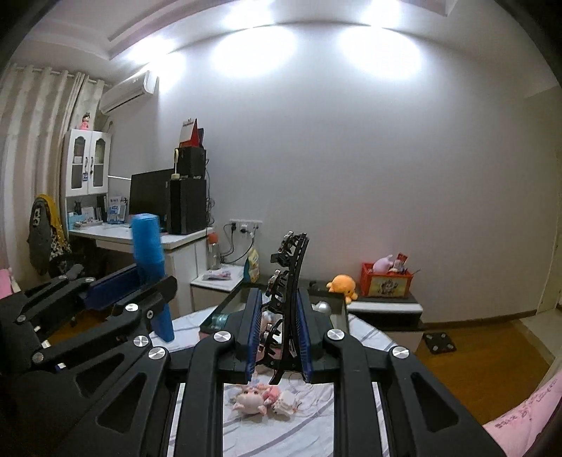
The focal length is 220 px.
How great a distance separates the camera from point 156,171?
1440 millimetres

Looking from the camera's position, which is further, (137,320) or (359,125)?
(359,125)

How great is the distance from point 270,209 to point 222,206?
360mm

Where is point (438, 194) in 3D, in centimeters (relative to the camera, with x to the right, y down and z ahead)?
(114.9, -33.3, 120.2)

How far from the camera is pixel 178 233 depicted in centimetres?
129.4

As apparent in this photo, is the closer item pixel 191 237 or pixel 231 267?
pixel 191 237

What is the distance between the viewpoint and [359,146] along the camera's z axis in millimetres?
1267

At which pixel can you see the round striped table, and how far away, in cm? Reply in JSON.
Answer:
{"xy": [316, 425], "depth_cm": 21.3}

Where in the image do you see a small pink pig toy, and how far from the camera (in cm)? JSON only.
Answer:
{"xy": [251, 403], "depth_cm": 23.1}

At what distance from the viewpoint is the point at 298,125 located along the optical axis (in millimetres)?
1320

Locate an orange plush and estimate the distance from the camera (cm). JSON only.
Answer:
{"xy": [342, 283], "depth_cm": 118.1}

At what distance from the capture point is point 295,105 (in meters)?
1.29

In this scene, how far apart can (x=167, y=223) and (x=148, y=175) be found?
1.777 feet

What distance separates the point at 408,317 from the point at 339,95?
1.50m

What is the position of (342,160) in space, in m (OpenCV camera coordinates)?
(0.434, -0.526, 1.312)

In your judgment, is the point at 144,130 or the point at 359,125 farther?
the point at 144,130

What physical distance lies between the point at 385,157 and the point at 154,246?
149.1 cm

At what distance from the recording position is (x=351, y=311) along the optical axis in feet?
3.65

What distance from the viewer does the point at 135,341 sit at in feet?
0.23

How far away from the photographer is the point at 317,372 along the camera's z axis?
63 mm
